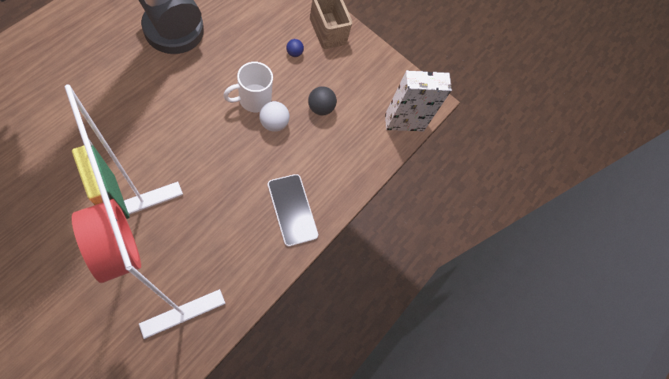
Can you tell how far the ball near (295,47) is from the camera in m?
1.164 m
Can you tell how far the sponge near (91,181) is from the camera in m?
0.604 m
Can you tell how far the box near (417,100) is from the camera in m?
1.043 m
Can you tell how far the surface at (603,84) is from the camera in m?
2.545 m
